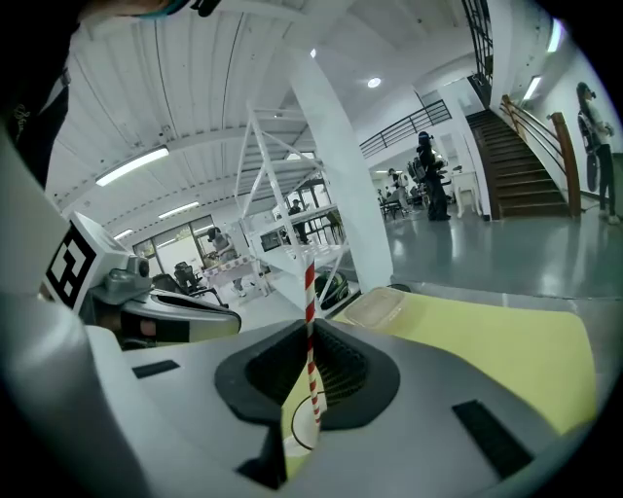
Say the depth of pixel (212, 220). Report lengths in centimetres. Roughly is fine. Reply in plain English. The distance from the camera to pixel (212, 220) is 451 centimetres.
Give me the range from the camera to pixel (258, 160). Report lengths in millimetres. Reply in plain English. In camera coordinates, pixel (258, 160) has a depth of 1562 millimetres.
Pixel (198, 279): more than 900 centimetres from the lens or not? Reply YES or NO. NO
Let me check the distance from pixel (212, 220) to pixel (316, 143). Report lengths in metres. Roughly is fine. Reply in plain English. The direct distance between pixel (212, 220) and pixel (316, 143) works out to 4.88 metres.
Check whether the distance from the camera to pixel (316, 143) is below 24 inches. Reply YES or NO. NO
